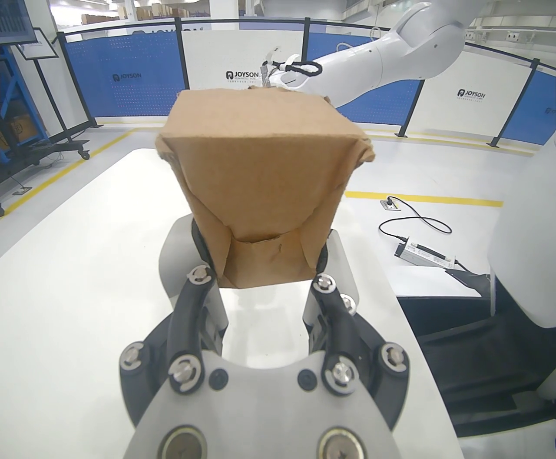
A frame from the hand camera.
For the carton at x=261, y=166 versus the power adapter at x=423, y=254, the deeper object is the power adapter.
A string stretched from the power adapter at x=423, y=254 to the carton at x=261, y=166 would measure 1.313 m.
The camera depth at pixel x=472, y=46 is 2.125 m.
Pixel x=401, y=330 sits 0.248 m from the camera.
In this image, the depth of pixel x=77, y=65 is roughly 2.364 m.
